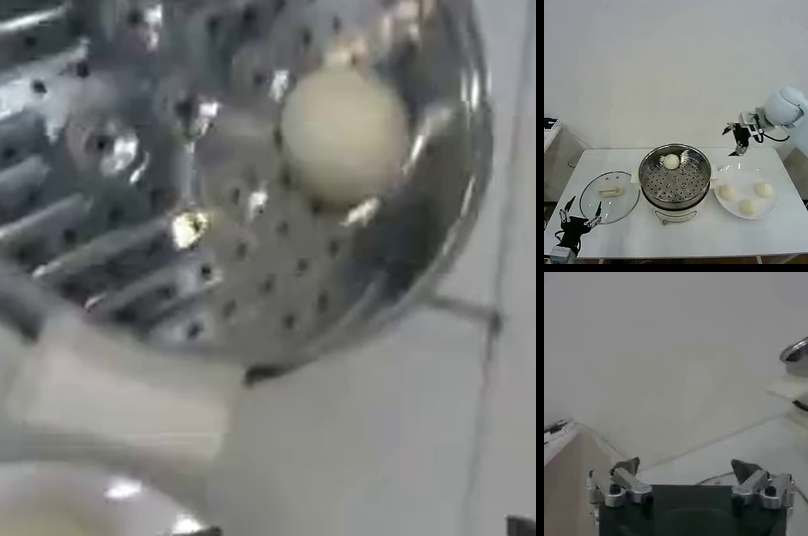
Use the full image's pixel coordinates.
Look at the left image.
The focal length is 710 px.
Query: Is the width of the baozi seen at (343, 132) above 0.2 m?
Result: No.
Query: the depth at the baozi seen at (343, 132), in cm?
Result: 37.1 cm.
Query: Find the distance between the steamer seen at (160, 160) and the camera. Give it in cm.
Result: 36.0 cm.
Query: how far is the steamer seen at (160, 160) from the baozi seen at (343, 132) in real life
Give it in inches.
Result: 3.8 in.
